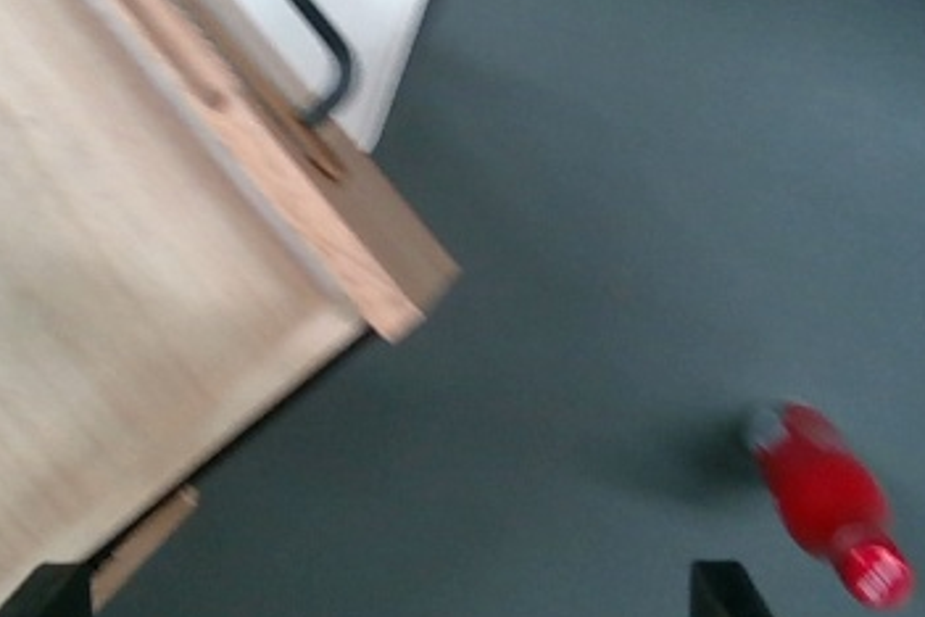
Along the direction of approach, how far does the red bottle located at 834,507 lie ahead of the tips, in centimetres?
30.9 centimetres
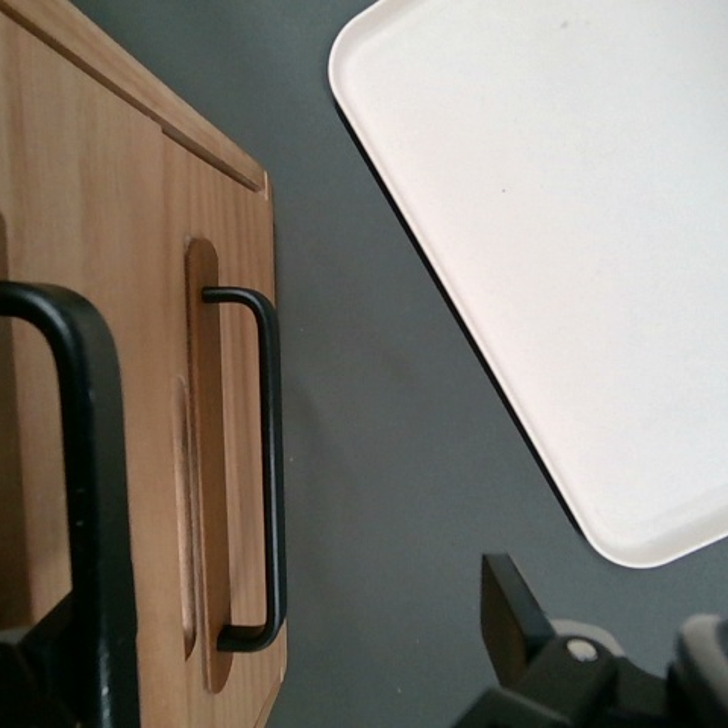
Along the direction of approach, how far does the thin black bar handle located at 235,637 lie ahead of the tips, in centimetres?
10.5 centimetres
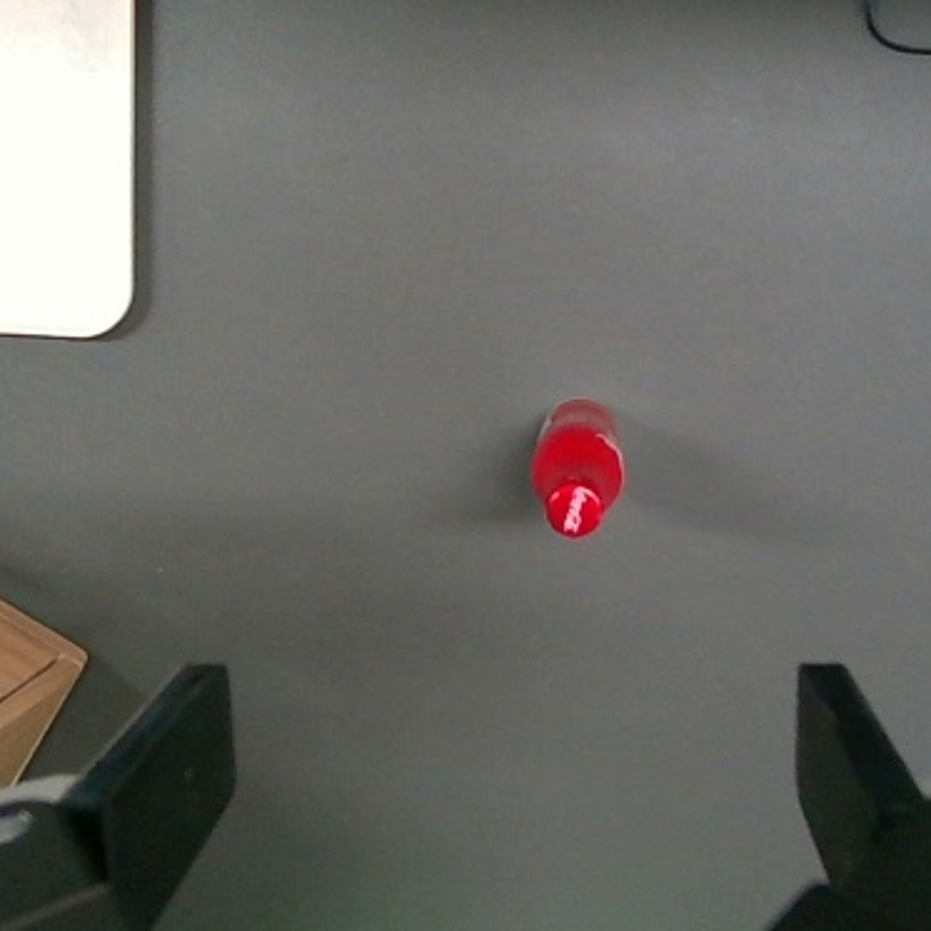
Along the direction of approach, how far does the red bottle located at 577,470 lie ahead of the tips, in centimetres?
32.8 centimetres
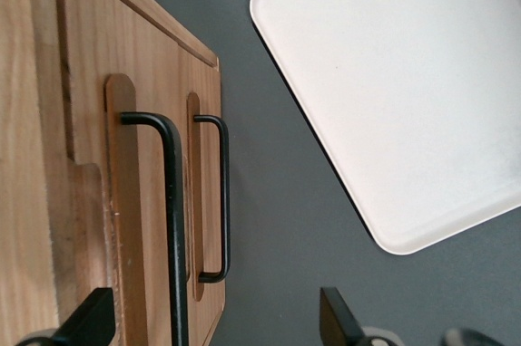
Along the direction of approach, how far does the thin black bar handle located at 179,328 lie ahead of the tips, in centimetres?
4.1 centimetres
